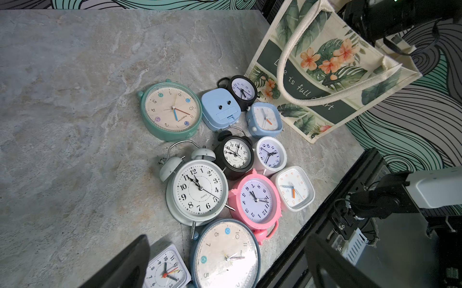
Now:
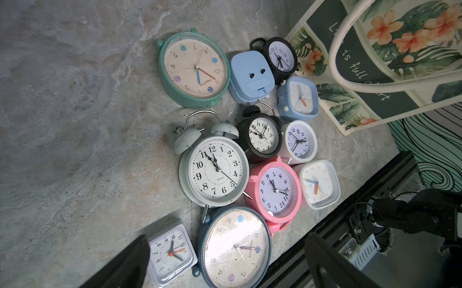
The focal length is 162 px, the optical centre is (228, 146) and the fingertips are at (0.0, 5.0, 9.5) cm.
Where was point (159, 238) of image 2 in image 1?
[152, 261]
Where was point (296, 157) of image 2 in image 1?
[270, 167]
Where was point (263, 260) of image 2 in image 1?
[256, 268]
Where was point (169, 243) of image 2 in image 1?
[163, 265]
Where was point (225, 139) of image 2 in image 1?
[203, 161]
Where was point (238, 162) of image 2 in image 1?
[217, 179]
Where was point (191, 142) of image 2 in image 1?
[173, 168]
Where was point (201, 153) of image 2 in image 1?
[184, 177]
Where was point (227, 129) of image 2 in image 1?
[203, 152]
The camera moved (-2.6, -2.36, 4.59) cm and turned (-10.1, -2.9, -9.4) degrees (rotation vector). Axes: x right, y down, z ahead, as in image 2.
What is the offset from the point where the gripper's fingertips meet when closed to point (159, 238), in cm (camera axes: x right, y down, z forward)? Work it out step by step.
In image 1: (152, 261)
Lens distortion: small
Corrected for the turn = (152, 261) rotated by (10.1, 2.9, 9.4) degrees = (155, 209)
Shift in y = 209 - 238 = -29 px
Pixels from centre = 209 - 146 = 63 px
Depth = (focal length * move down - pixels from centre * move ahead) / shift = (162 * (-2.36) - 63 * 4.59) / (-29) = (-382.32 - 289.17) / (-29) = -671.49 / (-29) = 23.2 cm
Right of the camera ≈ -9.8 cm
Down from the camera ≈ 12.4 cm
From the fingertips = (right, down, depth) - fingertips = (-9.8, 12.4, 23.2) - (0.0, 5.0, 9.5) = (-9.8, 7.4, 13.7) cm
Would the fingertips close on that exact spot? no
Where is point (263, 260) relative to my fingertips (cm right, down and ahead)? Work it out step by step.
In image 1: (256, 268)
Lens distortion: small
Corrected for the turn = (256, 268) rotated by (10.1, 2.9, 9.4) degrees = (245, 232)
Shift in y = 232 - 260 = -28 px
Pixels from centre = 232 - 146 = 86 px
Depth = (focal length * move down - pixels from centre * move ahead) / shift = (162 * (-2.36) - 86 * 4.59) / (-28) = (-382.32 - 394.74) / (-28) = -777.06 / (-28) = 27.8 cm
Right of the camera ≈ 6.2 cm
Down from the camera ≈ 18.3 cm
From the fingertips = (right, down, depth) - fingertips = (6.2, 18.3, 27.8) - (0.0, 5.0, 9.5) = (6.2, 13.3, 18.3) cm
Would the fingertips close on that exact spot? no
